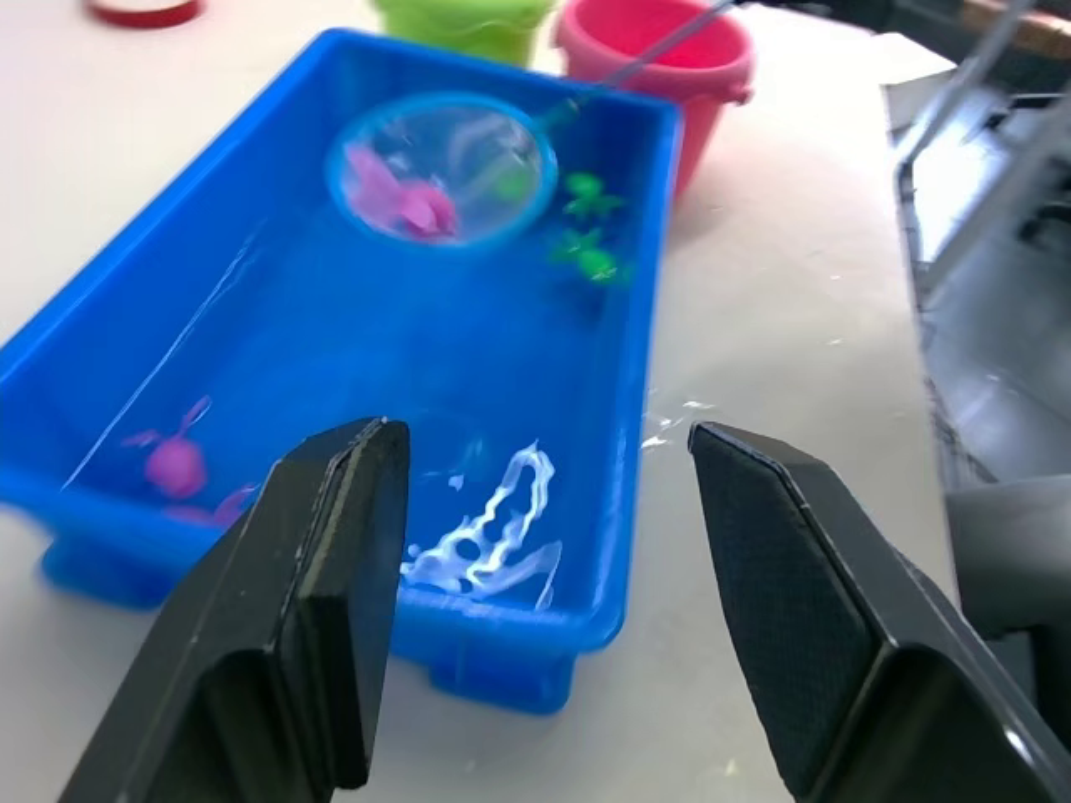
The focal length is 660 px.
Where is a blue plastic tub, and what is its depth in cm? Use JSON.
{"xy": [646, 253], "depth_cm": 25.3}
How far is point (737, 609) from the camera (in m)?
0.08
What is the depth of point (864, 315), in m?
0.38
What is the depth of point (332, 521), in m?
0.06
